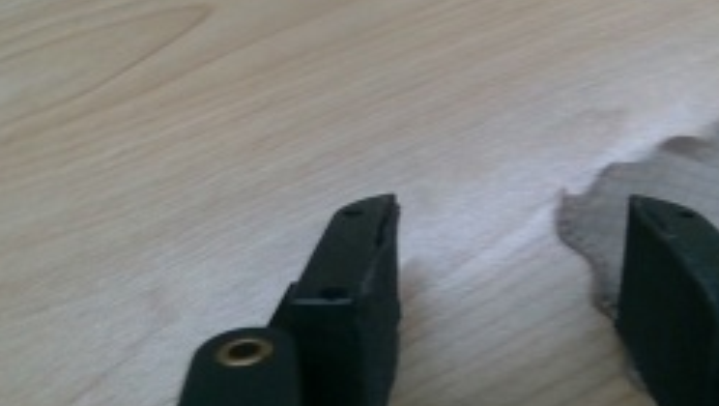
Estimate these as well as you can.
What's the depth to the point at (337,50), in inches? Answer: Roughly 5.4 inches from the viewpoint.
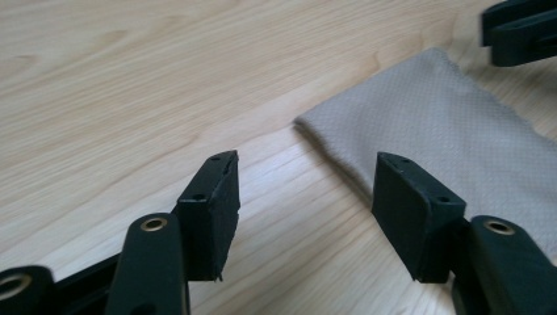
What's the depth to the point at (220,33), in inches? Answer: Roughly 7.4 inches from the viewpoint.
